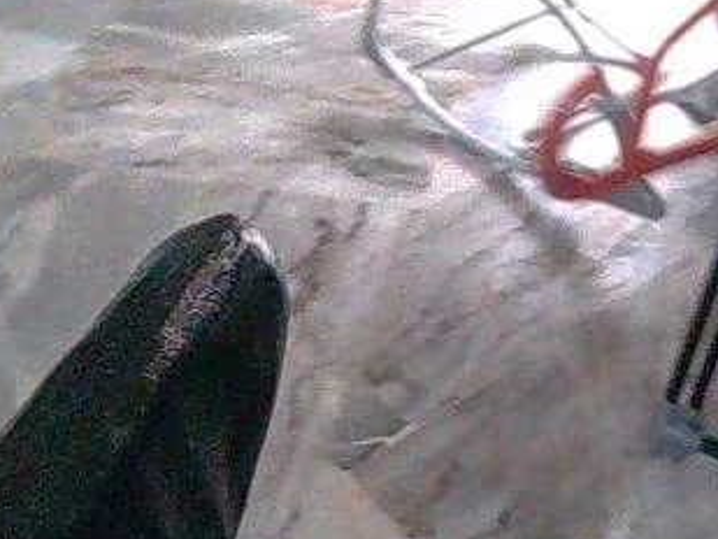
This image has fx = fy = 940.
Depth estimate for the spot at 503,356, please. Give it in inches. Approximately 44.6 in.
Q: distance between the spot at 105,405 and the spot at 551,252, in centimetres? Approximately 123.4 cm.
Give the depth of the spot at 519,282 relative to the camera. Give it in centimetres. Approximately 122.9 cm.
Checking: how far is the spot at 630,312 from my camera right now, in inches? Approximately 46.4 in.
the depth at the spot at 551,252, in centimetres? Approximately 127.1 cm.
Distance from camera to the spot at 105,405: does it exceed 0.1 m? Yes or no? No.
